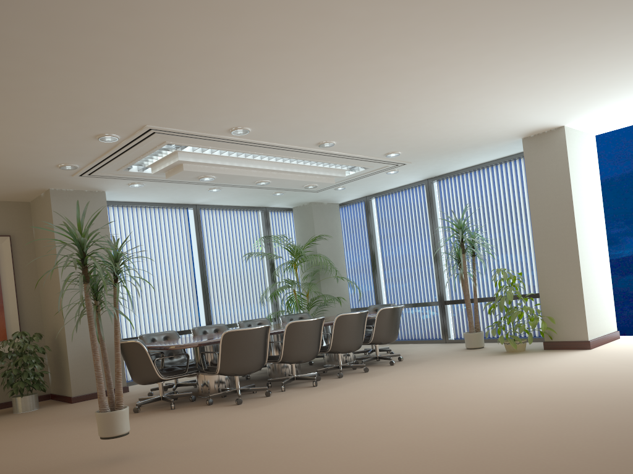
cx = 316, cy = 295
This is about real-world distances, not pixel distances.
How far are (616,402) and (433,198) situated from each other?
6.17 metres

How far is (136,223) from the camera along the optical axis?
932cm

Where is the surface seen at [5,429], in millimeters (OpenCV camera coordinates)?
(-3551, 1535, 6219)

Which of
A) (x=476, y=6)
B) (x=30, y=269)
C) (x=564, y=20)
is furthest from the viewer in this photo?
(x=30, y=269)

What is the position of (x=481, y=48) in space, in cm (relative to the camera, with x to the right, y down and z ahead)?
(139, -208, 459)

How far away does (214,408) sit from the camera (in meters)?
6.08

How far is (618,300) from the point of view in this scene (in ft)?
99.4

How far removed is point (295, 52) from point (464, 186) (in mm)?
6036

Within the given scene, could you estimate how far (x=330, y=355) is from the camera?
28.0 ft

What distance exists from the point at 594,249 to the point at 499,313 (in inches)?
80.6

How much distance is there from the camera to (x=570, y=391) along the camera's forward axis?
4959mm

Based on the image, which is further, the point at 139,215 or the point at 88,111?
the point at 139,215

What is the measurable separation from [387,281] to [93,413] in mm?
6293

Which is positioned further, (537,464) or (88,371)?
(88,371)

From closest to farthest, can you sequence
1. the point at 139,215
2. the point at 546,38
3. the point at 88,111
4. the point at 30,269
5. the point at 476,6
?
1. the point at 476,6
2. the point at 546,38
3. the point at 88,111
4. the point at 30,269
5. the point at 139,215

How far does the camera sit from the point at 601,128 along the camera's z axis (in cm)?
773

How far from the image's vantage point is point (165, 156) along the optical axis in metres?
6.72

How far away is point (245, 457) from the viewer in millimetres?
4001

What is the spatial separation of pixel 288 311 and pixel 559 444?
24.0 feet

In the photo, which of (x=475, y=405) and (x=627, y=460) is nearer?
(x=627, y=460)

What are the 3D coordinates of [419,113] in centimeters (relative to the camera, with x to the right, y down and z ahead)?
(116, -205, 613)

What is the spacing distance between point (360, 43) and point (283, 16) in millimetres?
773

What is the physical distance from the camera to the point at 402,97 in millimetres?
5554
